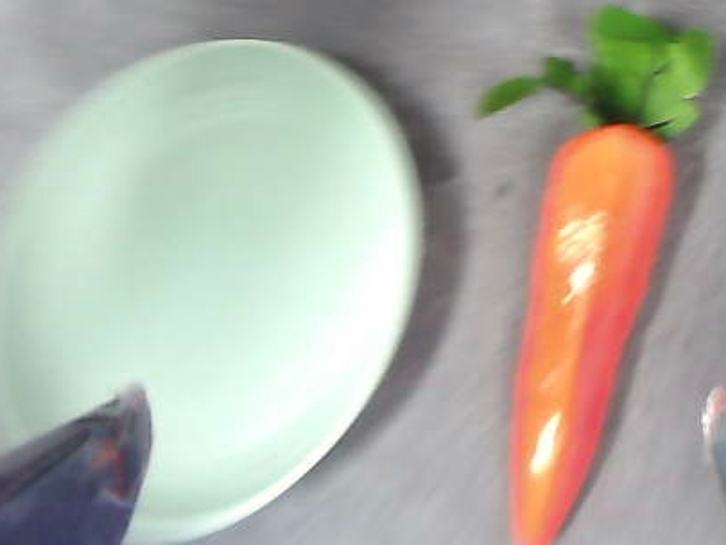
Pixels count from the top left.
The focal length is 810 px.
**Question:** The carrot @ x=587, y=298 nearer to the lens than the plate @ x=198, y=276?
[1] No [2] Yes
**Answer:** 2

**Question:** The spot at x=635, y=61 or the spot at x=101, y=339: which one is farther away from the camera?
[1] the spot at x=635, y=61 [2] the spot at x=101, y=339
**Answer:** 2

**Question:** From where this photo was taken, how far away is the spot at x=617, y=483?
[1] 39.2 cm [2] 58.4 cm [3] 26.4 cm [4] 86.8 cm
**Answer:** 3

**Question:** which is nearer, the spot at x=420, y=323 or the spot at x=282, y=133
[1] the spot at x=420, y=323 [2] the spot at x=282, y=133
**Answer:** 1

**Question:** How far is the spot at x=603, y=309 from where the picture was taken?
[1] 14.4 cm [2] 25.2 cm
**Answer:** 2

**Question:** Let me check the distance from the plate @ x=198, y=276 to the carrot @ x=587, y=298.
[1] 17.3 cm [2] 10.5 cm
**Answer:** 1

